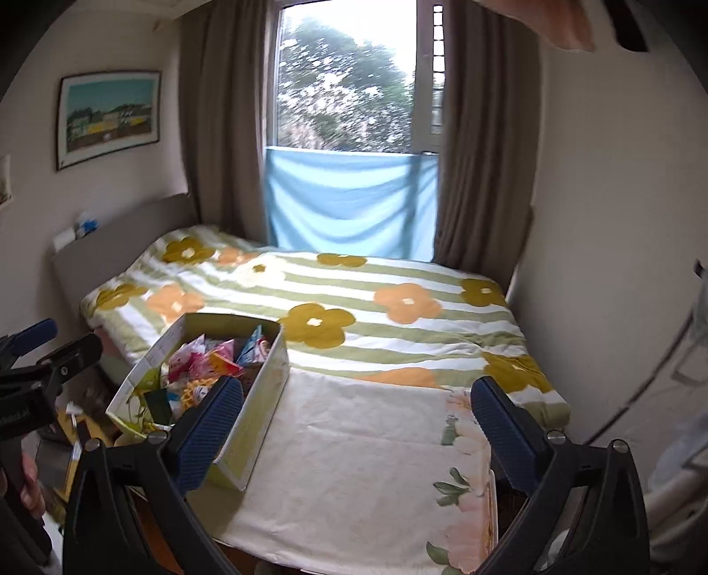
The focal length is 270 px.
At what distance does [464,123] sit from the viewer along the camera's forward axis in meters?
1.166

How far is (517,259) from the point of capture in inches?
53.30

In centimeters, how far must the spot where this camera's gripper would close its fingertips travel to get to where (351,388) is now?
42.0

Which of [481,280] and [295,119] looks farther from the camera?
[295,119]

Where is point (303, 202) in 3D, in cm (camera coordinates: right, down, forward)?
(-31.5, -61.7, 159.2)

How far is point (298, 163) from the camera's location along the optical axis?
148.2 cm

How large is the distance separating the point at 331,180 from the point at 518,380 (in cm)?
141.3

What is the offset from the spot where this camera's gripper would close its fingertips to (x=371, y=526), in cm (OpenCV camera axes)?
(2.4, 29.0, 16.4)

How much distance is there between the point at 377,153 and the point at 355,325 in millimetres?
1039

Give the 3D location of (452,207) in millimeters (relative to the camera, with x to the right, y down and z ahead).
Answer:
(538, -515, 1353)

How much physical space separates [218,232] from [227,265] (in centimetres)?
36.4

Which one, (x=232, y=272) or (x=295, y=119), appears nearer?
(x=232, y=272)

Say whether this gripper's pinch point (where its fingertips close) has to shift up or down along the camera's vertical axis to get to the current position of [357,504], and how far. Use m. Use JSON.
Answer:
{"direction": "down", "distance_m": 0.269}

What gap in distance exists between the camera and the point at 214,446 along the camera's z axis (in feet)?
0.272

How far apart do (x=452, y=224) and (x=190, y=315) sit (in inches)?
52.55

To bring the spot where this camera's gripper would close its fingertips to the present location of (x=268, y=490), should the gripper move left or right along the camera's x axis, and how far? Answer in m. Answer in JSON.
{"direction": "left", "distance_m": 0.135}

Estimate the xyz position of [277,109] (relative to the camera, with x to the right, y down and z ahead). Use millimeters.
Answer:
(-515, -1287, 1437)

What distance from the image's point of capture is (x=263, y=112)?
1.278 m

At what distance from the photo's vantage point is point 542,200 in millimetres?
1131

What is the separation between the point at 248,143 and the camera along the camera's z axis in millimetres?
1336

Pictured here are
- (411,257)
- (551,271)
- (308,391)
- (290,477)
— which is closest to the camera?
(290,477)

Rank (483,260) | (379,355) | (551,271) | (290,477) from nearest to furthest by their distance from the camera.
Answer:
(290,477), (379,355), (551,271), (483,260)

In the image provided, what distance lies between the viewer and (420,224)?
1.548 m

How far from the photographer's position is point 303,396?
0.501m

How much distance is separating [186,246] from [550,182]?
6.585 feet

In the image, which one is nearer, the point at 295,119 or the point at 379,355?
the point at 379,355

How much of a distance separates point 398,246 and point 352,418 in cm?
132.1
